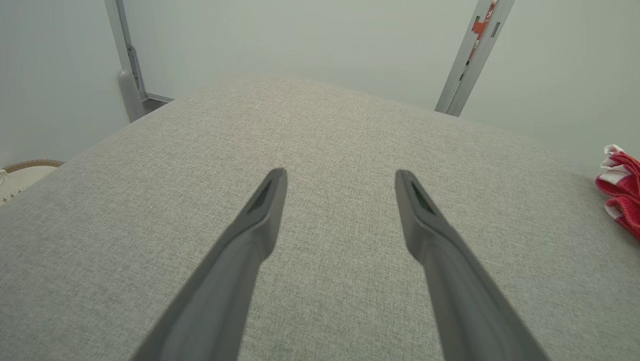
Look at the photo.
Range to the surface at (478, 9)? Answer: ~0.583 m
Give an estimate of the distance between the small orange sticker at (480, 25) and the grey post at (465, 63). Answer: ~0.092 m
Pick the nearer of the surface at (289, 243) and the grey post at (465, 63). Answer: the surface at (289, 243)
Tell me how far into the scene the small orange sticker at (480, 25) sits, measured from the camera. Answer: ~0.602 m
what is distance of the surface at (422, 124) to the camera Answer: ~0.384 m
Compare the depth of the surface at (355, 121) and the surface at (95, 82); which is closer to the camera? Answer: the surface at (355, 121)
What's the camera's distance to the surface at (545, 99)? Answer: ~0.662 m
